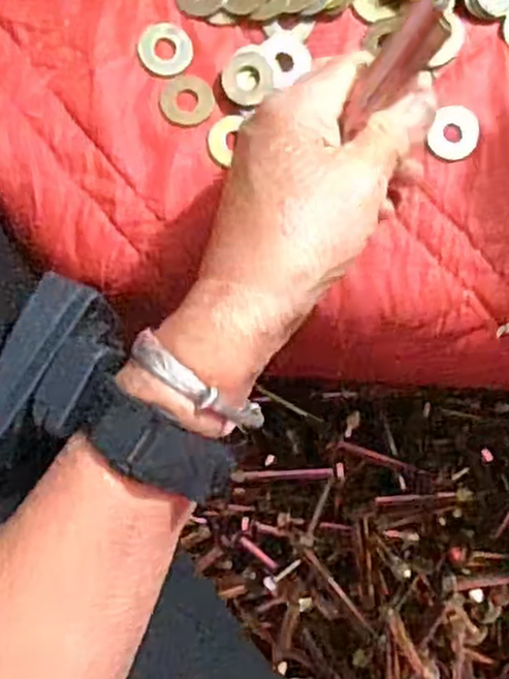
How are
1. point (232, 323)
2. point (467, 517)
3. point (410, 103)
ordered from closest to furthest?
point (232, 323) → point (410, 103) → point (467, 517)

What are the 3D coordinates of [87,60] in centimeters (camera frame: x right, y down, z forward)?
(-7.6, -12.8, 36.8)

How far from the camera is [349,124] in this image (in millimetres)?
304

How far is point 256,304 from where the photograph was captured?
0.268m

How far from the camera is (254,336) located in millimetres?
270

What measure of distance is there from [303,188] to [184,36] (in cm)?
13.9

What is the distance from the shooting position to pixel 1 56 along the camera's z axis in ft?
1.209

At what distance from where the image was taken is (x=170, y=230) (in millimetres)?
360

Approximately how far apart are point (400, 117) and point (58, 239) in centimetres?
15.6

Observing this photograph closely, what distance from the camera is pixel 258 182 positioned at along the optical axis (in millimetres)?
279

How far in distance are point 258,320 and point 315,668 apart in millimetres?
454

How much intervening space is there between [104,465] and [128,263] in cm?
12.1

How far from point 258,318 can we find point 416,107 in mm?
113

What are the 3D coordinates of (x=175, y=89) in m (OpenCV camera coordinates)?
(-0.036, -0.115, 0.366)

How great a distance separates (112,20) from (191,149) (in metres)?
0.071

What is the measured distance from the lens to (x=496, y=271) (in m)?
0.361

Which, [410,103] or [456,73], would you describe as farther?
[456,73]

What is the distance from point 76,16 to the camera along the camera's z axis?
1.214ft

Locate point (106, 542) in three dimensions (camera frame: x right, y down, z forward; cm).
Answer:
(-5.0, 6.9, 26.3)

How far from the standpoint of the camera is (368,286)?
360mm

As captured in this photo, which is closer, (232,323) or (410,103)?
(232,323)

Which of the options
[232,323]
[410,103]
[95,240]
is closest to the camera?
[232,323]

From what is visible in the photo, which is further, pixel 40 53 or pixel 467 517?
pixel 467 517
